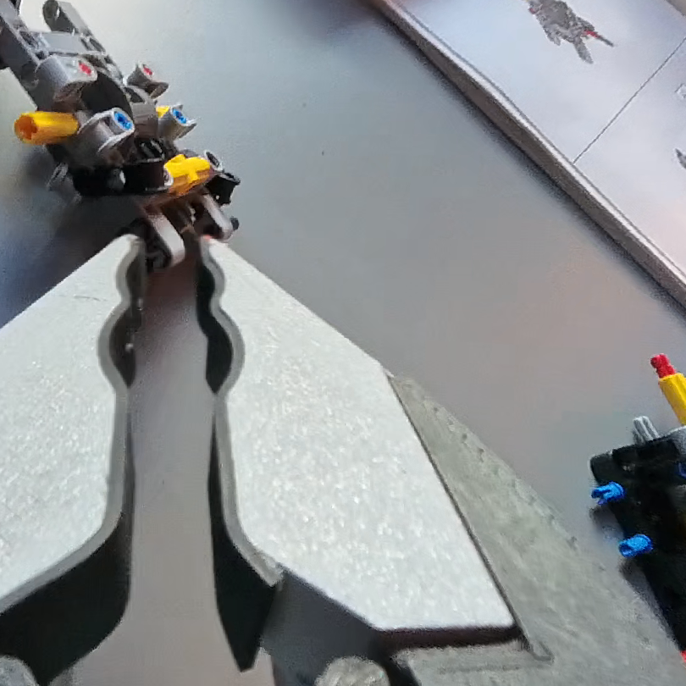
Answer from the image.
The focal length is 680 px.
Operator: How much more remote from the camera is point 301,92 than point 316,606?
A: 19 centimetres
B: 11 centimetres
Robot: A
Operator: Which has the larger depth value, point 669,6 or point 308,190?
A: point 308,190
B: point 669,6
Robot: B
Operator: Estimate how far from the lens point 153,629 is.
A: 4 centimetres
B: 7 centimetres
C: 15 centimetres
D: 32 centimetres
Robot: C
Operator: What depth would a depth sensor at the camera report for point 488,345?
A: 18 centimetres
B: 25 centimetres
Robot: B
